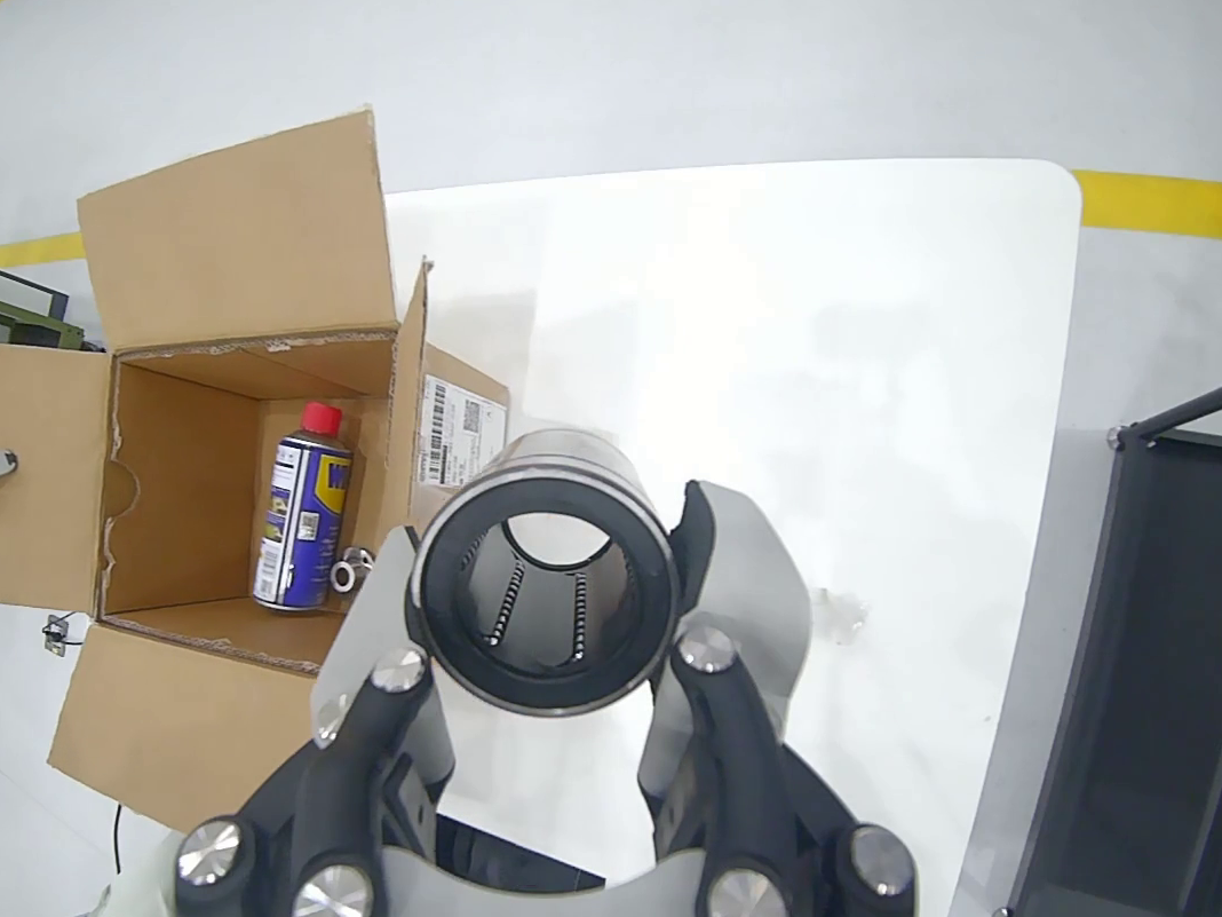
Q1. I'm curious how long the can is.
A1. around 19.4 centimetres

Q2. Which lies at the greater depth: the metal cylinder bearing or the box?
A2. the box

